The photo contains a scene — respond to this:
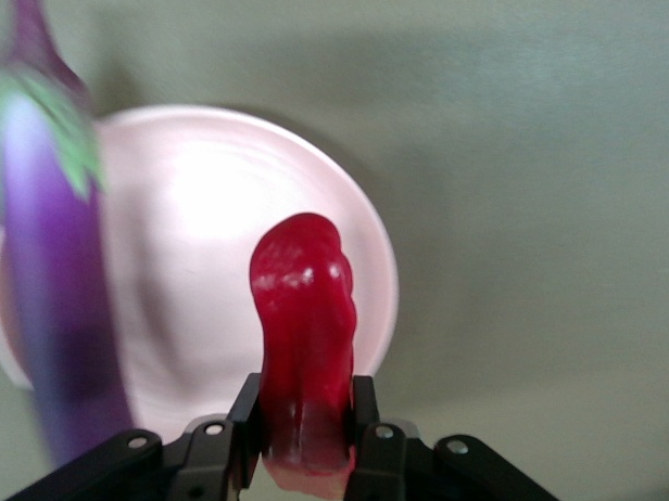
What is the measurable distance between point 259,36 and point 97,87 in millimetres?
79

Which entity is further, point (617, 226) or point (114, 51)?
point (617, 226)

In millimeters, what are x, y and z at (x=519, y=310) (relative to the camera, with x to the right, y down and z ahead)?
(124, 40, 280)

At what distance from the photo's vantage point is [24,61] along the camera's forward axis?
0.469ft

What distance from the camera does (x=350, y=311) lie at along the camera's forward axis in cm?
12.0

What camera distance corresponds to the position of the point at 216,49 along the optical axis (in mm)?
199

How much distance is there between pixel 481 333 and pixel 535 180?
0.105 metres

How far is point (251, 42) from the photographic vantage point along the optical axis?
0.658 ft

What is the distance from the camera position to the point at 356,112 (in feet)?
0.721

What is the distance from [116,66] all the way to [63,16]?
0.027m

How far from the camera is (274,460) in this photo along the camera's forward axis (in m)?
0.135

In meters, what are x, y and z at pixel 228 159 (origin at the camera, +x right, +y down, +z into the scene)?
(-0.052, -0.045, 0.208)

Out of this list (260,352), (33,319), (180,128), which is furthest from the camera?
(260,352)

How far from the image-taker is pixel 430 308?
268 mm

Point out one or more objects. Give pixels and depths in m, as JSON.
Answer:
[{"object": "red chili", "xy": [304, 338], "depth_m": 0.118}, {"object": "pink plate", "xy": [202, 262], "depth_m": 0.227}, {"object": "eggplant", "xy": [46, 262], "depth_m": 0.157}]

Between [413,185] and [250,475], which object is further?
[413,185]

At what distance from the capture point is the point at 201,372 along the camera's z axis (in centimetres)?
24.8

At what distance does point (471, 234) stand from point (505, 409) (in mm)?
145
